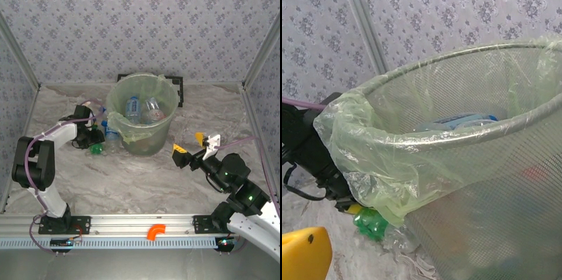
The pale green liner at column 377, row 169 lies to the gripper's left.
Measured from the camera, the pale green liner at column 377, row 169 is 23.5cm away.
